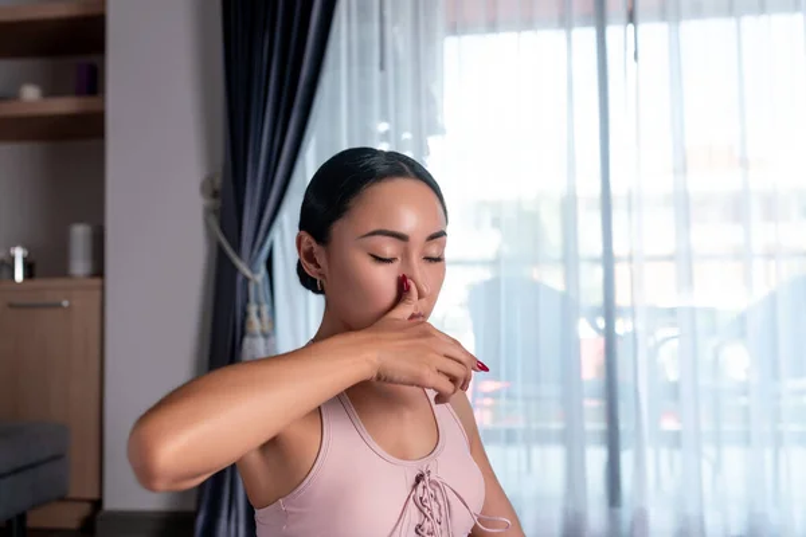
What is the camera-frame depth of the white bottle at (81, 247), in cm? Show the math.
Edges: (81, 223), (81, 277)
True size across the line of sight ≈ 22.6 cm
Size in pixels = 277 - 223 = 54 px
Focal length ≈ 790 px
Distance = focal length × true size / size in pixels = 790 × 22.6 / 54 = 330.6 cm
